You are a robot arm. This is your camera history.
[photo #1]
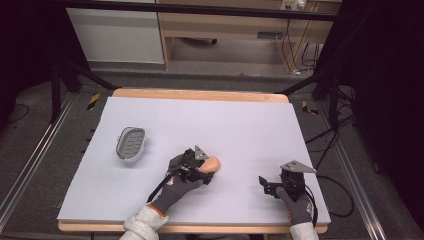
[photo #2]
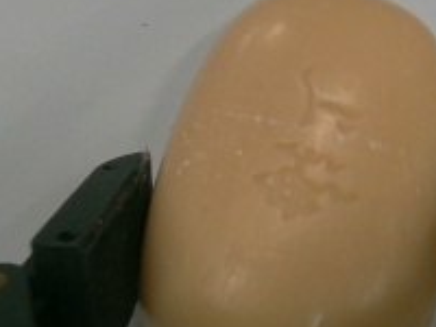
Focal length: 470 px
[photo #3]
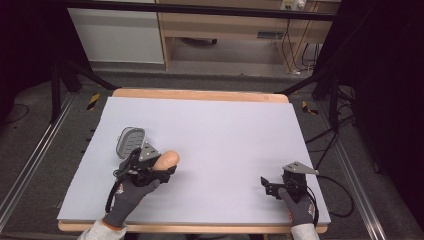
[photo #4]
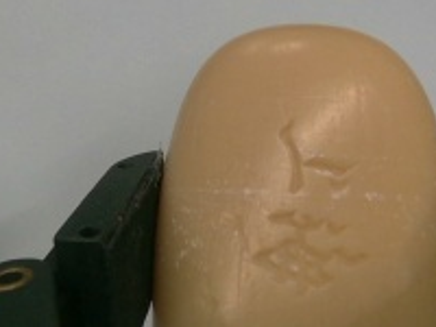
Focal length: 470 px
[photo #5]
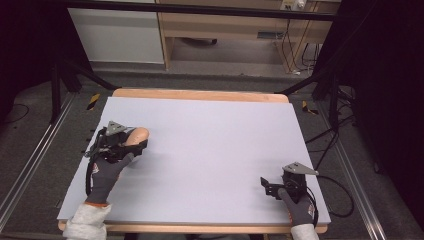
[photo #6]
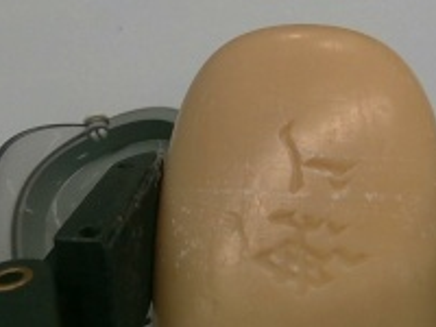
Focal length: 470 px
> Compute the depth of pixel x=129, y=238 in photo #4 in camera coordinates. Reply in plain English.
The distance from the camera to pixel x=129, y=238 in photo #4 is 0.08 m.
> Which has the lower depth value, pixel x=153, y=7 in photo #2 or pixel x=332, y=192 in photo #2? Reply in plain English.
Between pixel x=153, y=7 in photo #2 and pixel x=332, y=192 in photo #2, the one that comes first in depth is pixel x=332, y=192 in photo #2.
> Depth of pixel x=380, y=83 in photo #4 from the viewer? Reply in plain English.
The estimated depth of pixel x=380, y=83 in photo #4 from the camera is 0.09 m.
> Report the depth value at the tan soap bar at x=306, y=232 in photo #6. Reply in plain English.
Looking through the camera, the tan soap bar at x=306, y=232 in photo #6 is about 0.08 m away.
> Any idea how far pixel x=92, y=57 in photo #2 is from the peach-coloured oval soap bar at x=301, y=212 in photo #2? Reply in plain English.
Pixel x=92, y=57 in photo #2 and the peach-coloured oval soap bar at x=301, y=212 in photo #2 sit about 0.08 m from each other.
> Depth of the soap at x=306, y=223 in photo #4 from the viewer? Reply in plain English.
The distance from the camera to the soap at x=306, y=223 in photo #4 is 0.08 m.
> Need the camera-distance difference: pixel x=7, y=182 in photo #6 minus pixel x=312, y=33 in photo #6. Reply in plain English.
Along the optical axis, pixel x=7, y=182 in photo #6 lies beyond pixel x=312, y=33 in photo #6 by 0.08 m.
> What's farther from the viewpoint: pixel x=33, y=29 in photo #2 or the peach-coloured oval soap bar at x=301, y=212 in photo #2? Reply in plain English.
Of the two, pixel x=33, y=29 in photo #2 and the peach-coloured oval soap bar at x=301, y=212 in photo #2, the farther is pixel x=33, y=29 in photo #2.
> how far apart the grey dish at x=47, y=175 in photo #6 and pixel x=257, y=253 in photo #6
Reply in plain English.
Measured point to point, the grey dish at x=47, y=175 in photo #6 and pixel x=257, y=253 in photo #6 are 0.13 m apart.
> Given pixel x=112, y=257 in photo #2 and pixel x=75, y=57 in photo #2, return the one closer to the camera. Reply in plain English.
Of the two, pixel x=112, y=257 in photo #2 and pixel x=75, y=57 in photo #2, the one nearest the camera is pixel x=112, y=257 in photo #2.
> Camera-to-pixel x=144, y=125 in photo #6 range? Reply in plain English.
Measured from the camera, pixel x=144, y=125 in photo #6 is 0.19 m away.
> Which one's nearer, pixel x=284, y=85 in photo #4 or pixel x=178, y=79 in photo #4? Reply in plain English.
Of pixel x=284, y=85 in photo #4 and pixel x=178, y=79 in photo #4, the one in front from the camera's view is pixel x=284, y=85 in photo #4.
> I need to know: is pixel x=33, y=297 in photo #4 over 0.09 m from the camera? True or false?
false
